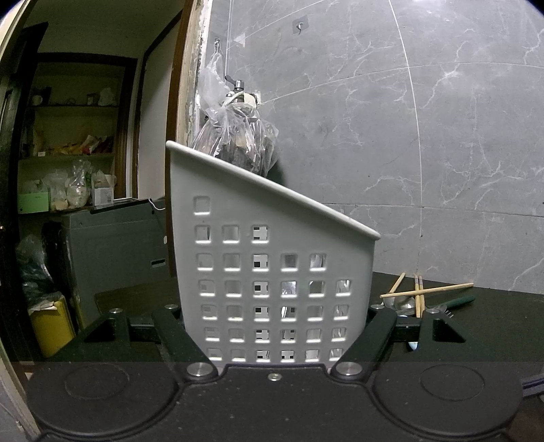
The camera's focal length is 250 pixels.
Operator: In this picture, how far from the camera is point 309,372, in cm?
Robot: about 5.9cm
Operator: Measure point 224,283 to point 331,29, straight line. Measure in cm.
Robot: about 69.6cm
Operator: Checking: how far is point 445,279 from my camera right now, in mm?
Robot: about 417mm
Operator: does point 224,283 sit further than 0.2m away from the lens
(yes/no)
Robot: no
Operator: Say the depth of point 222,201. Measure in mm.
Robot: about 80mm
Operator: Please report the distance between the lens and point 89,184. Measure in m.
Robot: about 1.444m
